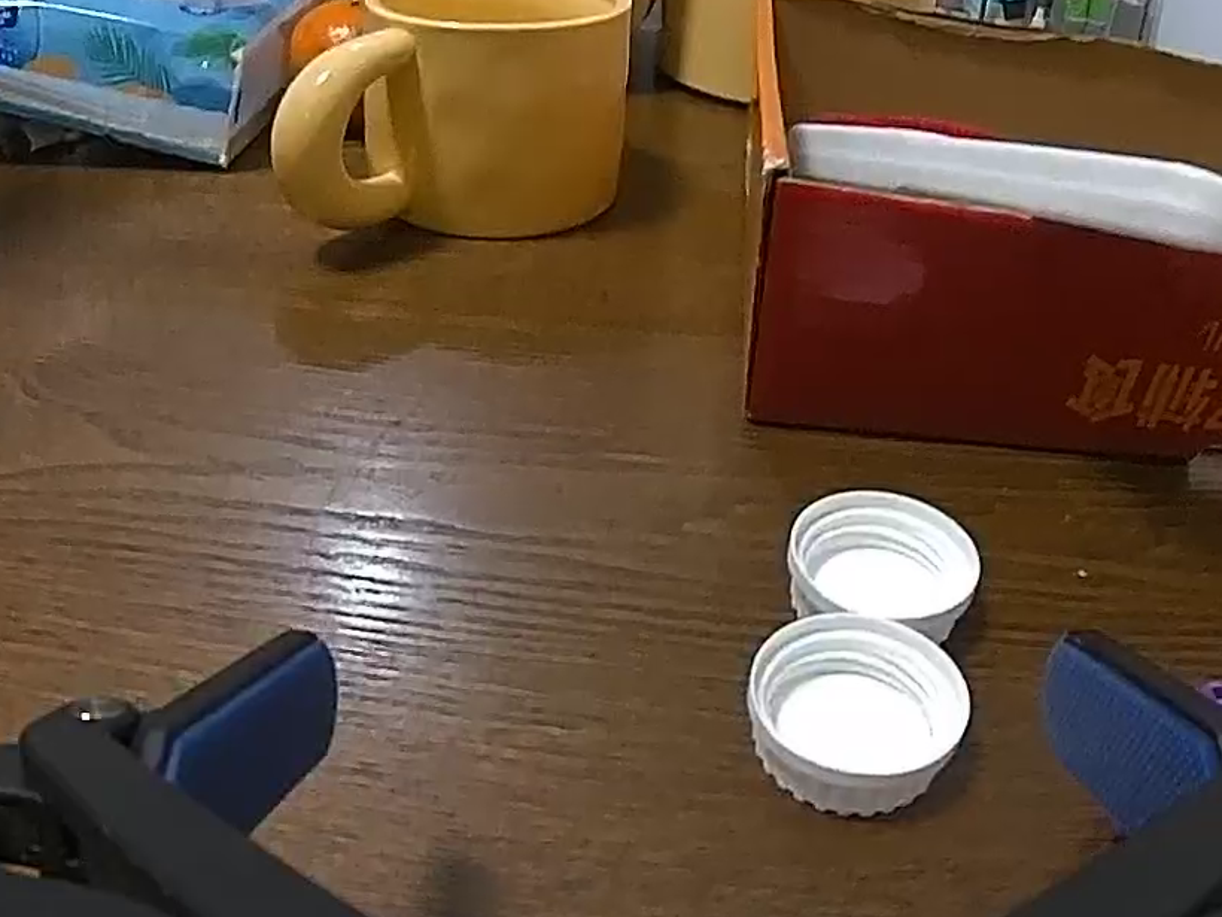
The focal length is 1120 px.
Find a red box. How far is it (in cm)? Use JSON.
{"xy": [891, 310], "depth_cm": 27.4}
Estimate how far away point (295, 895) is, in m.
0.066
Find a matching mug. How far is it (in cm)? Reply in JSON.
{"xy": [494, 75], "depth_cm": 34.7}
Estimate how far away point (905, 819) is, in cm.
19.2
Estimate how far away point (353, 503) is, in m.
0.255
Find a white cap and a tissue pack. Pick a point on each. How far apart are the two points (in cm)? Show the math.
White cap: pixel (859, 708), depth ≈ 20.1 cm
Tissue pack: pixel (121, 61), depth ≈ 38.5 cm
Gap across the image ≈ 31.5 cm
Depth gap = 38.5 - 20.1 = 18.4 cm
Total distance = √(gap across the image² + depth gap²) = √(31.5² + 18.4²) = 36.5 cm
